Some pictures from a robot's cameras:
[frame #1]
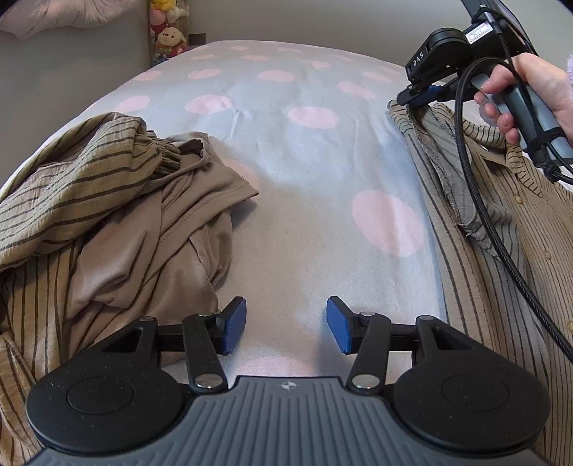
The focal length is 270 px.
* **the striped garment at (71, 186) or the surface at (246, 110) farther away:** The surface at (246, 110)
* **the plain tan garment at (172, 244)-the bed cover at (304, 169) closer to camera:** The plain tan garment
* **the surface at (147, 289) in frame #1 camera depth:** 13.2 cm
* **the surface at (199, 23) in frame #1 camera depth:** 125.6 cm
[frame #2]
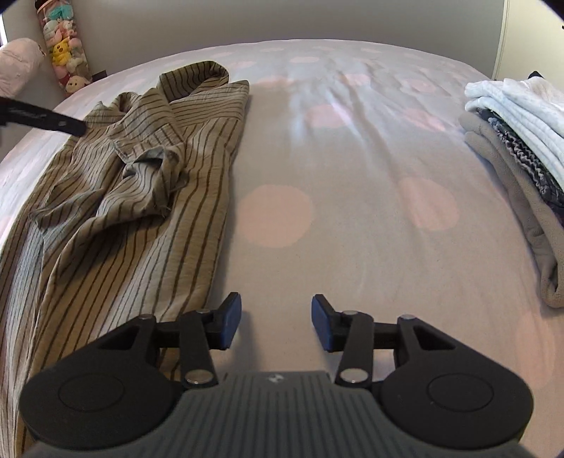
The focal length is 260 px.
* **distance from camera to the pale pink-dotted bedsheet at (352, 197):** 22.8 cm
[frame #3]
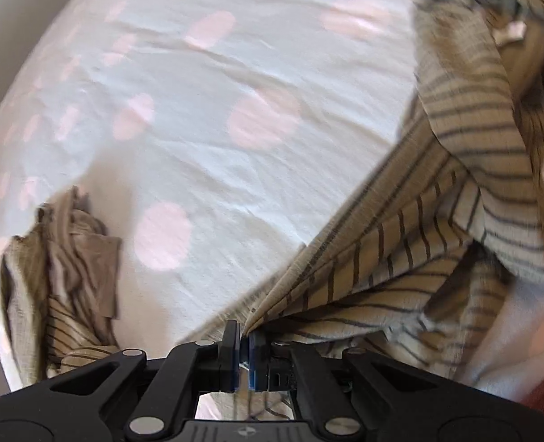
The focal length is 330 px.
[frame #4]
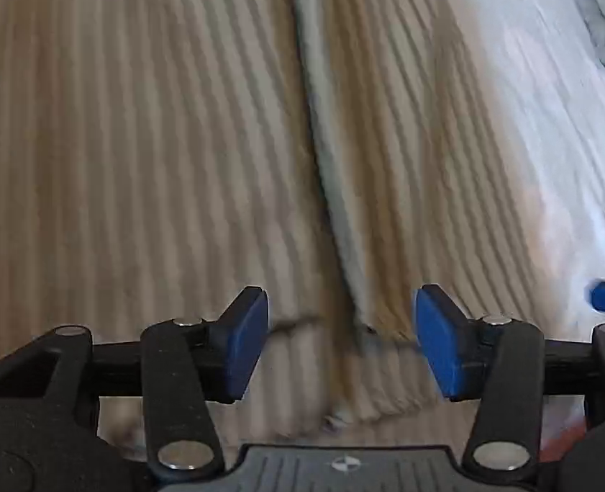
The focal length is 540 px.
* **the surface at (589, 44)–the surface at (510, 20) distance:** 16.5 cm
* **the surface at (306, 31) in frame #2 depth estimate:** 116.6 cm
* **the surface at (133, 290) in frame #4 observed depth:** 20.2 cm
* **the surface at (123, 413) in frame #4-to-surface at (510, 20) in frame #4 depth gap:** 27.3 cm
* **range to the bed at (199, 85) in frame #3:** 34.9 cm
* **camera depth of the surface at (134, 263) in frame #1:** 12.9 cm
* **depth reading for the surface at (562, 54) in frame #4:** 47.8 cm
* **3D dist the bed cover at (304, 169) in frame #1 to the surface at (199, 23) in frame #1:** 178.3 cm
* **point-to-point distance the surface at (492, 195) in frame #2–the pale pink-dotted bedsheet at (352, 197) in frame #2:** 17.0 cm
